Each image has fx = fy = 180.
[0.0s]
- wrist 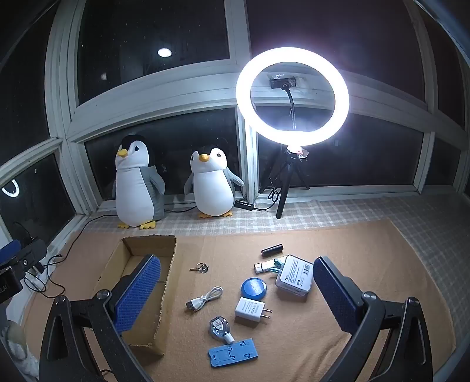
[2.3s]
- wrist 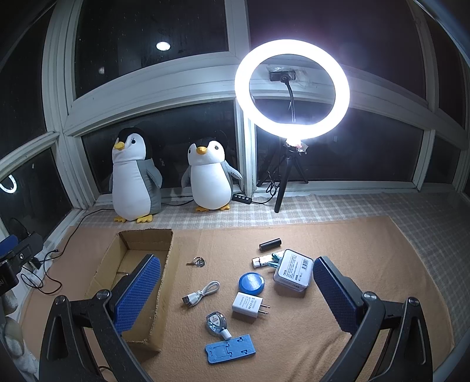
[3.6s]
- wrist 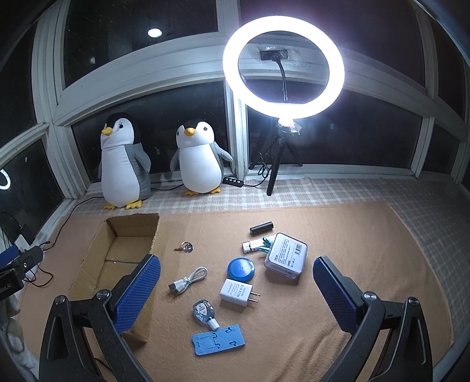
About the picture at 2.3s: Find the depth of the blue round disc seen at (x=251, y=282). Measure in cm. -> About 32.2 cm.
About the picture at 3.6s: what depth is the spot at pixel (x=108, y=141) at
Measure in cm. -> Approximately 41.0 cm.
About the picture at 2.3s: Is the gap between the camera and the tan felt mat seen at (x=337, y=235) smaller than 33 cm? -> No
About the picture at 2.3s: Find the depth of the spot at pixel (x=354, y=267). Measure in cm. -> It's about 33.3 cm away.
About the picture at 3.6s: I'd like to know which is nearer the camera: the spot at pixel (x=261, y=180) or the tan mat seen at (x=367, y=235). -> Pretty sure it's the tan mat seen at (x=367, y=235).
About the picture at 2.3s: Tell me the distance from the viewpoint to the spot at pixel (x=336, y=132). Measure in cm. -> Looks like 52.2 cm.
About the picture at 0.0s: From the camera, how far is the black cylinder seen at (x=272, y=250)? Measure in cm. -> 40.9 cm.
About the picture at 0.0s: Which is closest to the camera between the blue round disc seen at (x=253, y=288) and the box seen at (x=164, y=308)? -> That would be the box.
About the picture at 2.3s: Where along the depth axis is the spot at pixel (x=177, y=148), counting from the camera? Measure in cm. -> 57.1 cm or so.
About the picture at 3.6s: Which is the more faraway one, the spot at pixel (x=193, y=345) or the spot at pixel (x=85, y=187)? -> The spot at pixel (x=85, y=187), by depth.
